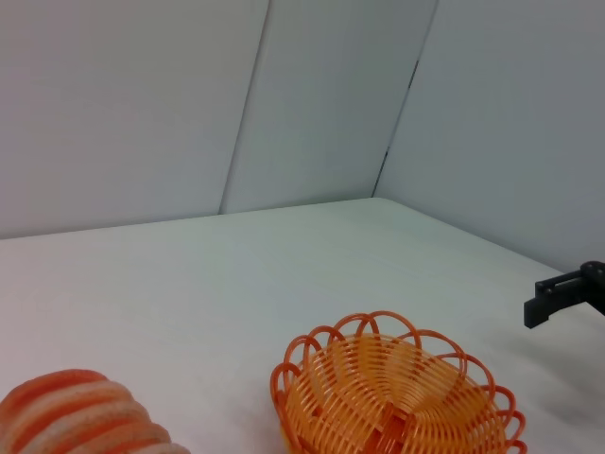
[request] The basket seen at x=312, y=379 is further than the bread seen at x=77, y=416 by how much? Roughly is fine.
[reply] 10 centimetres
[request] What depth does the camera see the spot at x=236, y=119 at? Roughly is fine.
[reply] 56 centimetres
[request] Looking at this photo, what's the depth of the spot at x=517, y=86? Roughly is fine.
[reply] 76 centimetres
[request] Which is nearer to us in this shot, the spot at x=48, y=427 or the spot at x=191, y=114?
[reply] the spot at x=48, y=427
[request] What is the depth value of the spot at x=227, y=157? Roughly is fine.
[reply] 57 centimetres
